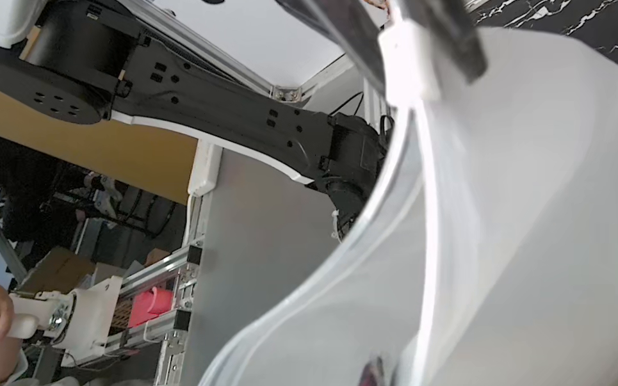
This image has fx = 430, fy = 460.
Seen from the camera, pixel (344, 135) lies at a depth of 46.0 cm.
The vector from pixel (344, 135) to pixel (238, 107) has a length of 11.5 cm.
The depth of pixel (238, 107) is 41.0 cm.
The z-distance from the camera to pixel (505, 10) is 52.2 cm.
